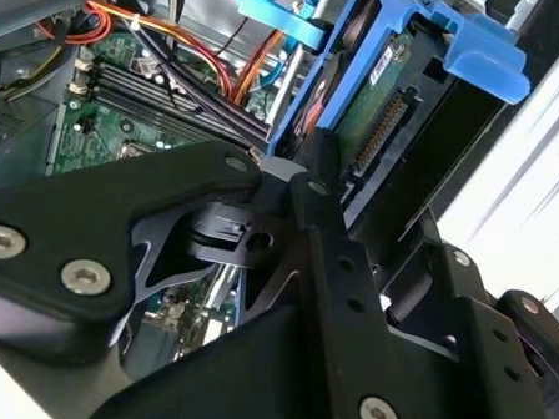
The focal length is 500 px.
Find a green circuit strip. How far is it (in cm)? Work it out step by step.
Pixel: (356, 125)
Edge pixels: (340, 153), (409, 32)
Span in the image = sqrt((409 - 340)^2 + (153 - 32)^2) = 139 px
Physical span ≈ 3.8 cm
Distance = focal length * physical span / span in the image = 500 * 3.8 / 139 = 13.7 cm
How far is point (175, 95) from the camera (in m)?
0.38
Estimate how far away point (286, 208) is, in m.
0.11
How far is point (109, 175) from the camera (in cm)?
8.8
